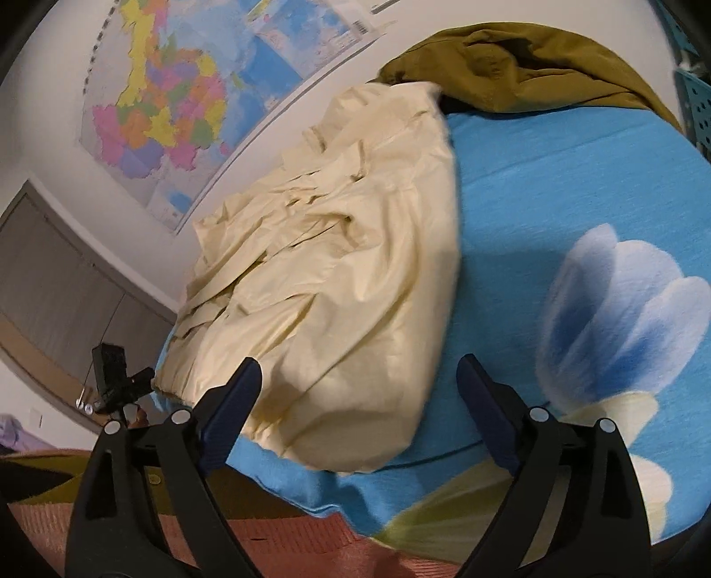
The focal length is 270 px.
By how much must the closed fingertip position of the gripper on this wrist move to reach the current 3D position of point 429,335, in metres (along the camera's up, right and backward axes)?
(0.012, 0.034, -0.001)

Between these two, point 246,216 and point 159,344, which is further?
point 159,344

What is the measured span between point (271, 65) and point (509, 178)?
1.551 feet

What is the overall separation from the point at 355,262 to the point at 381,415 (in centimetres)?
8.5

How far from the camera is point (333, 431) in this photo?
0.116 meters

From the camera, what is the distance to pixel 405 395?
0.119m

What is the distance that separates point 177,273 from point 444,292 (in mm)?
1325

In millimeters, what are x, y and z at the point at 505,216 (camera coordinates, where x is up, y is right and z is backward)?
(45, 95, -154)

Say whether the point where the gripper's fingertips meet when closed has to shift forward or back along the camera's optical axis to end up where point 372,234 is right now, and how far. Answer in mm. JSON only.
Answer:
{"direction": "forward", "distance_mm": 42}

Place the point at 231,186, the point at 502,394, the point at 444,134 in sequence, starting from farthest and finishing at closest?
the point at 231,186
the point at 444,134
the point at 502,394

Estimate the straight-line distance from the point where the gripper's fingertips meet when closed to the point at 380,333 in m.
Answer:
0.018

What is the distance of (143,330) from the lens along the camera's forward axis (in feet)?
3.975

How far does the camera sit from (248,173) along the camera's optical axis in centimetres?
60.0

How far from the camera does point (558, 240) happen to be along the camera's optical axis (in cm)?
12.0

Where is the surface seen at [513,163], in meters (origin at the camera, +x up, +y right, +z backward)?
(0.093, 0.118, -0.169)

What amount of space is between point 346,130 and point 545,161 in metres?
0.241

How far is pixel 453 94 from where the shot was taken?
0.225m

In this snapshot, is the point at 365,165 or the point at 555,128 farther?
the point at 365,165

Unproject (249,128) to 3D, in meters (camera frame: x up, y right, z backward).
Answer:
(0.343, -0.235, -0.491)

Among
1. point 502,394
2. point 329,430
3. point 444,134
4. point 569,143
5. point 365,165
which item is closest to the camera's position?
point 502,394

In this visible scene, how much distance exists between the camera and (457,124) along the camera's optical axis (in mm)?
248

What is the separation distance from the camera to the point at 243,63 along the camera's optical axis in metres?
0.360

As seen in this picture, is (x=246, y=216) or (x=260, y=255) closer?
(x=260, y=255)

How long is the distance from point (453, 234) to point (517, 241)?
4.0 centimetres

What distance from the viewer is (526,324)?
0.376ft

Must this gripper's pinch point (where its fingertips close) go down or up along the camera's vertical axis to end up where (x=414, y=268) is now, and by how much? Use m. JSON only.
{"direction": "up", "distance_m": 0.047}

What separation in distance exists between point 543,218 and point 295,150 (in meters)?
0.490
